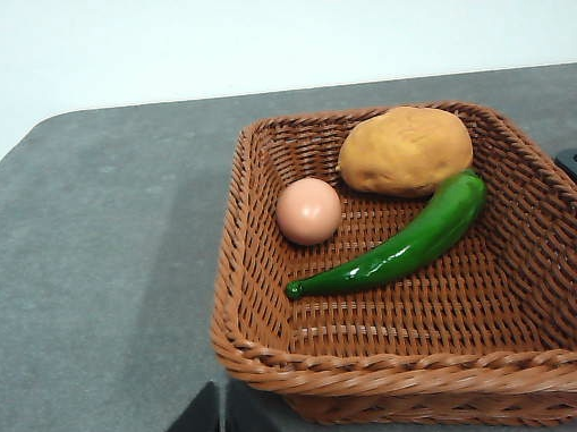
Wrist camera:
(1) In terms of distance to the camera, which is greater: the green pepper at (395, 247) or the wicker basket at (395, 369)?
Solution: the green pepper
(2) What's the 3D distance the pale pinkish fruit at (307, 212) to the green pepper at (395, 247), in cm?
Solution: 5.9 centimeters
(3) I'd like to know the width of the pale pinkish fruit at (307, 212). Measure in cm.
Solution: 4.2 centimeters
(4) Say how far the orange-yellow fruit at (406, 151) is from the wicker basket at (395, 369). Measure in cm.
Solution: 20.8 centimeters
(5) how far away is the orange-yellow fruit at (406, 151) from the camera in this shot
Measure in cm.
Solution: 35.6 centimeters
